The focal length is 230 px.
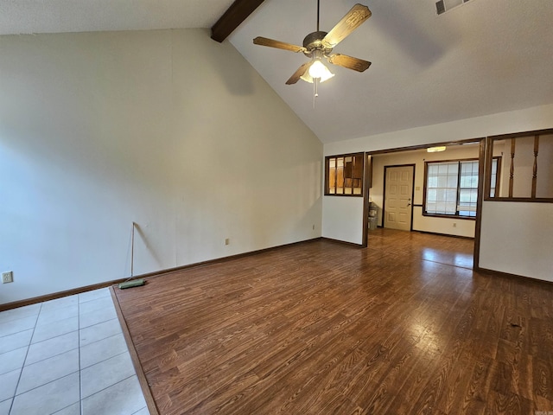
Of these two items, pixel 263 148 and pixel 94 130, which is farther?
pixel 263 148

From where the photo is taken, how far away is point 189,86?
364cm

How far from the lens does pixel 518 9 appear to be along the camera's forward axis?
2.26 meters

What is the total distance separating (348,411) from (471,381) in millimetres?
943

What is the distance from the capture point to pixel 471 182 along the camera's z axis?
607cm

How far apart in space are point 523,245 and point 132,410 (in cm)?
494

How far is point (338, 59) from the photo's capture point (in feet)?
7.85

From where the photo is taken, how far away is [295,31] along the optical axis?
3338mm

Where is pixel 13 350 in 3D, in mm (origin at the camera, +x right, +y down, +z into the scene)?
(-2223, 1208, 1929)

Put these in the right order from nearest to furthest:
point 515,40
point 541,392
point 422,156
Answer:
point 541,392
point 515,40
point 422,156

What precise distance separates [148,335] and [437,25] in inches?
175

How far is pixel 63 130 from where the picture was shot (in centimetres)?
276

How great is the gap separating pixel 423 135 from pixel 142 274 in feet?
17.5

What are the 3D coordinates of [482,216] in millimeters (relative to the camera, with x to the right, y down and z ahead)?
(3309, 146, 3666)

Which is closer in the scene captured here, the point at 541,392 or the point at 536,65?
the point at 541,392

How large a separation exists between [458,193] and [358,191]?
3232 mm

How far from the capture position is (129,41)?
310 centimetres

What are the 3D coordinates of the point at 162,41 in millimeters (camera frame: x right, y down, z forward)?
(-1680, -2428, 3350)

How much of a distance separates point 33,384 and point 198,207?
2611mm

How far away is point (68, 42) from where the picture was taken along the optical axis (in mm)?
2723

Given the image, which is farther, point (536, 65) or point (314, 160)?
point (314, 160)

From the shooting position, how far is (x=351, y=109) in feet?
14.4

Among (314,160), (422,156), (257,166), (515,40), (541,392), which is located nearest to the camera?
(541,392)
